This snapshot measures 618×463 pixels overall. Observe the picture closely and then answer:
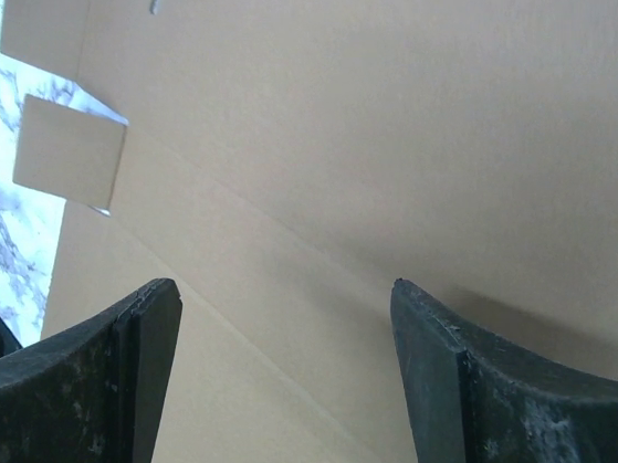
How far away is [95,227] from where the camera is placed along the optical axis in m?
0.31

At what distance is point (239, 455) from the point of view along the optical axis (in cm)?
23.8

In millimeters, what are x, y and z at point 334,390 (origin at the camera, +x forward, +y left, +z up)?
(199, -10, -66)

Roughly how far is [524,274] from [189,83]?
0.589 feet

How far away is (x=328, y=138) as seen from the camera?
0.627 feet

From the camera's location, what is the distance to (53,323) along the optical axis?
356 millimetres

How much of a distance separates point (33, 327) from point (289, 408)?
0.884 feet

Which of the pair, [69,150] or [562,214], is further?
[69,150]

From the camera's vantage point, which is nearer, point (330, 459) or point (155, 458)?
point (330, 459)

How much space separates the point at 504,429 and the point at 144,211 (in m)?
0.24

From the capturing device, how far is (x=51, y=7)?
1.007 ft

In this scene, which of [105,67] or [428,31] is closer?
[428,31]

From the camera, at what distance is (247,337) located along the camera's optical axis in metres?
0.23

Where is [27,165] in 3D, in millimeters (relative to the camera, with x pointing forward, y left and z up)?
(276, 165, 39)

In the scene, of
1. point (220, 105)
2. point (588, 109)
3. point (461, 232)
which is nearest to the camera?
point (588, 109)

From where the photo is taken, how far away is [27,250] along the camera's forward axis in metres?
0.38

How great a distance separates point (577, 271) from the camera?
14.1 centimetres

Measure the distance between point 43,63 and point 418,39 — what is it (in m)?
0.27

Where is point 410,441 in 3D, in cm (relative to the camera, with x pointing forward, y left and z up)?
(17.9, -3.8, -7.8)

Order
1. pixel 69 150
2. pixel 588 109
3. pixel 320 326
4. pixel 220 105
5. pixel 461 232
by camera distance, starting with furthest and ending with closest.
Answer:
pixel 69 150 → pixel 220 105 → pixel 320 326 → pixel 461 232 → pixel 588 109

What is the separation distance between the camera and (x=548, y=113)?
143 mm

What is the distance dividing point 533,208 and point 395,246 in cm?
4.9

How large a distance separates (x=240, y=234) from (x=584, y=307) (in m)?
0.14
